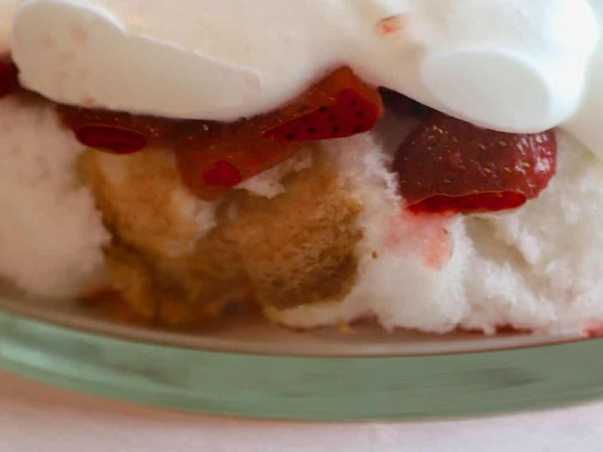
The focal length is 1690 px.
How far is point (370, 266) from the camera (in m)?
0.283
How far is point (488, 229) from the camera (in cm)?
28.4
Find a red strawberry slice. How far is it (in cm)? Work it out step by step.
Location: (275, 134)
Edges: (180, 171), (377, 91)
Span in pixels = sqrt((377 - 180)^2 + (171 - 91)^2) = 213 px
Actual span ≈ 3.5 cm
Depth = focal length * actual span / span in pixels = 1690 * 3.5 / 213 = 27.8 cm
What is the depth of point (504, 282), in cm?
28.8
